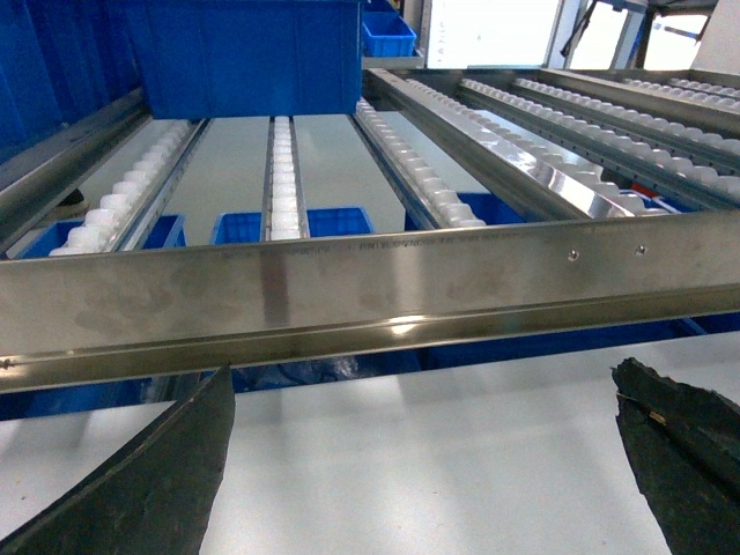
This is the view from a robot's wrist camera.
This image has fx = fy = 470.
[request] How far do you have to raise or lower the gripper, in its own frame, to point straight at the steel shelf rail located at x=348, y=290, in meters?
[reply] Down by 0.088 m.
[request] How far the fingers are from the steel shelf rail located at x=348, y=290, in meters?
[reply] Around 0.212 m.
